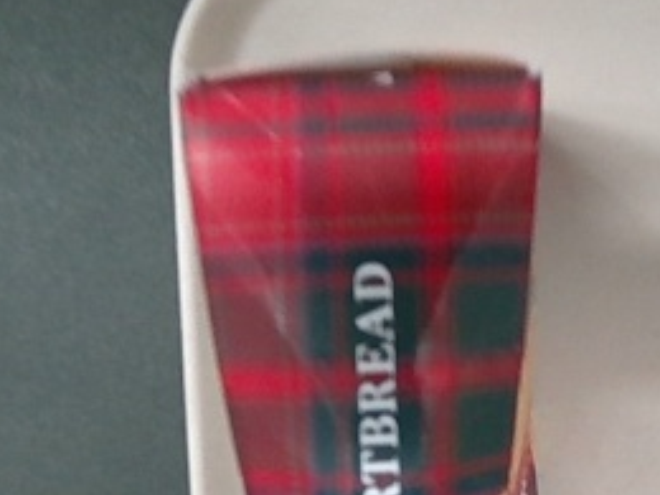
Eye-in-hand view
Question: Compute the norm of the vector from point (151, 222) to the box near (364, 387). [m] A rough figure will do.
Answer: 0.13 meters

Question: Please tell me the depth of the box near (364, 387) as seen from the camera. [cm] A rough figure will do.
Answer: 10 centimeters

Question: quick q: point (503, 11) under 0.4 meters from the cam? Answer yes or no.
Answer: yes

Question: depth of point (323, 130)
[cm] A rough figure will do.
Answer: 10 centimeters

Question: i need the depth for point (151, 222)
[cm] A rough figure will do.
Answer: 22 centimeters

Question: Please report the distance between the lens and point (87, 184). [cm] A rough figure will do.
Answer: 22 centimeters

